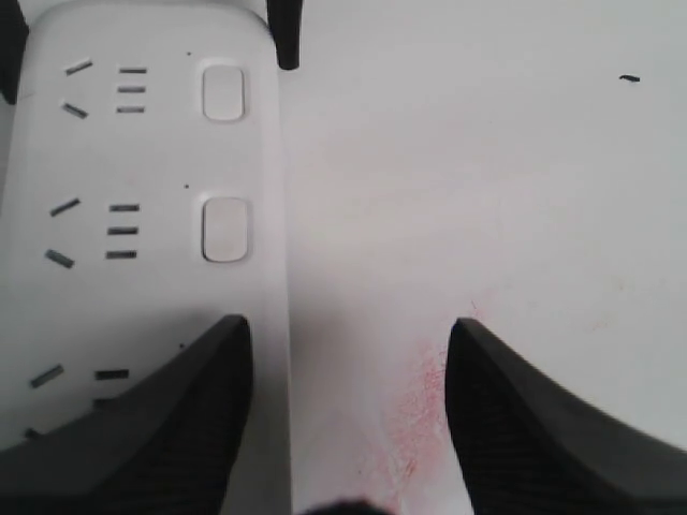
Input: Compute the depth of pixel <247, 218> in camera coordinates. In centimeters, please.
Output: 14.0 cm, roughly.
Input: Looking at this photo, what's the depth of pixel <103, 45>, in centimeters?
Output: It's about 14.9 cm away.
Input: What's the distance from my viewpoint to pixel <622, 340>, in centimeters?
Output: That's 17.2 cm.
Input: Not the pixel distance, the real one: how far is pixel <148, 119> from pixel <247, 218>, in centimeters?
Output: Best guess: 3.9 cm.
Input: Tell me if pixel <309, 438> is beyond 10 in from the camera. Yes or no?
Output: No
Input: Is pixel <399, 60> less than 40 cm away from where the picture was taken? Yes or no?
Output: Yes
